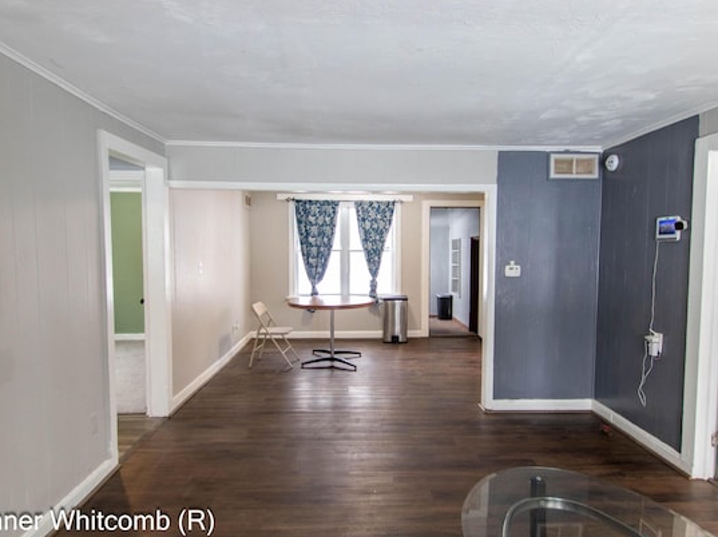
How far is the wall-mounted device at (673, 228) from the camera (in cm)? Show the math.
Endpoints: (655, 227), (687, 227)
Physical size ≈ 21.5 cm
Apparent size = 687 - 655 = 32 px
Focal length ≈ 410 px
Depth = focal length * physical size / apparent size = 410 * 21.5 / 32 = 275.5 cm
